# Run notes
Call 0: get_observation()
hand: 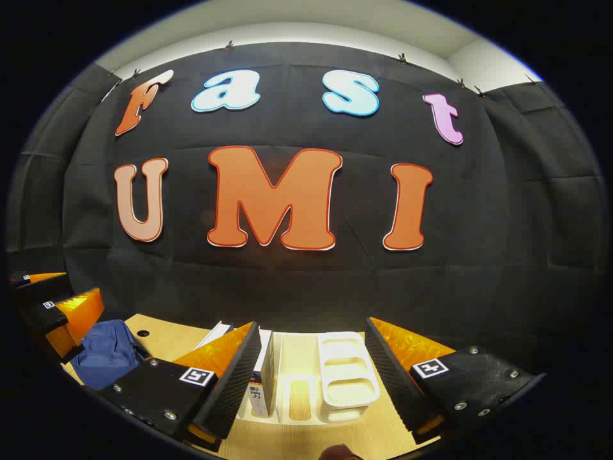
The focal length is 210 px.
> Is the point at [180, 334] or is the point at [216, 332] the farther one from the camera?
The more distant is the point at [180, 334].
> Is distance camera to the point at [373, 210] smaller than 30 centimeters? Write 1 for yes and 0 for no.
0
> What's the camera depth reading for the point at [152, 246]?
It's roughly 53.9 centimeters from the lens.
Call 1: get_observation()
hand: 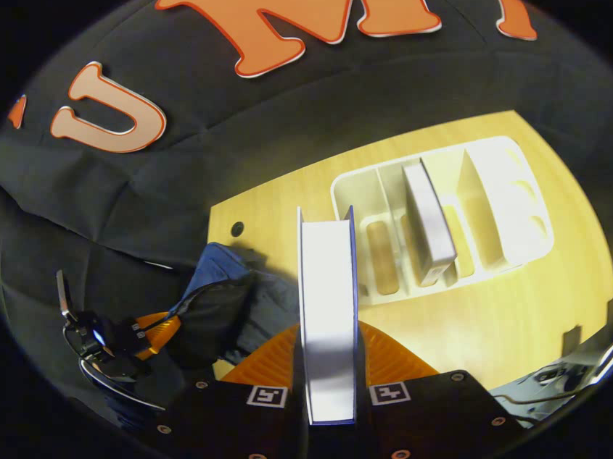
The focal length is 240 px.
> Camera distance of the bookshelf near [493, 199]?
28.3 centimeters.
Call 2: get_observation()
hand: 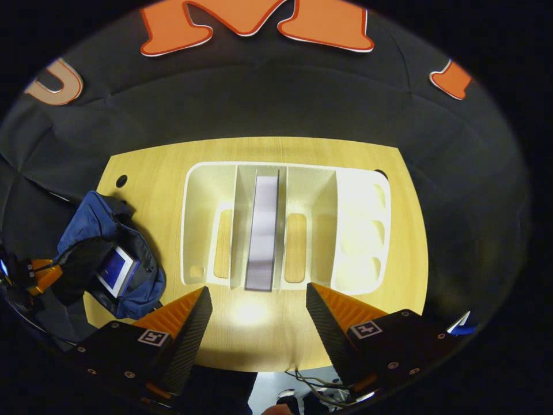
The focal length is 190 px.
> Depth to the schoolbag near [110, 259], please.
Roughly 33.3 centimeters.
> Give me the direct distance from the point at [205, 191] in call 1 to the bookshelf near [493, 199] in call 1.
~76.0 centimeters
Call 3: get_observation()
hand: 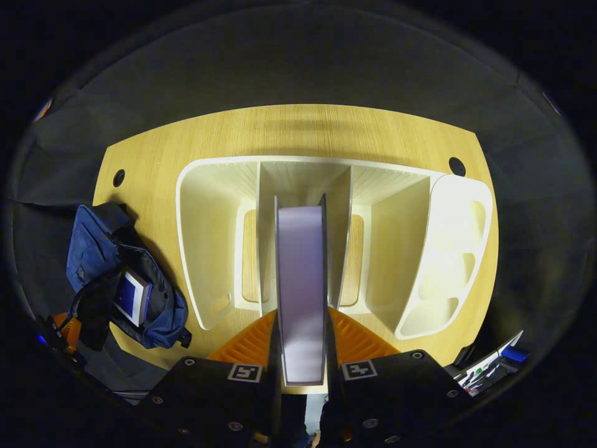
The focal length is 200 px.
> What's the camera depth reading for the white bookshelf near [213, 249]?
The white bookshelf near [213, 249] sits about 26.1 centimeters away.
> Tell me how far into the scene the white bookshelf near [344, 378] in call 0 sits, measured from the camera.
About 28.3 centimeters from the camera.
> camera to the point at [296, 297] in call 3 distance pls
It's roughly 12.5 centimeters from the lens.
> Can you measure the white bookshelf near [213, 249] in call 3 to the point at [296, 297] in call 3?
~18.0 centimeters
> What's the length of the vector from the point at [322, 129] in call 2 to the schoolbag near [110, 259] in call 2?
Somewhere around 73.5 centimeters.
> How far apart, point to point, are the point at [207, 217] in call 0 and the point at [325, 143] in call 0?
Around 40.6 centimeters.
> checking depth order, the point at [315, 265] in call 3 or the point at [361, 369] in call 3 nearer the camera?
The point at [361, 369] in call 3 sits closer.
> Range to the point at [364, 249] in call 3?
Roughly 33.5 centimeters.
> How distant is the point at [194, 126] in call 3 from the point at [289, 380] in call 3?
About 53.0 centimeters, straight-line.
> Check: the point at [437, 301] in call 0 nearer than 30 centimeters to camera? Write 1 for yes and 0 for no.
0
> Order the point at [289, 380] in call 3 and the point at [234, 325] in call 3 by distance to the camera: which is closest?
I'd say the point at [289, 380] in call 3.
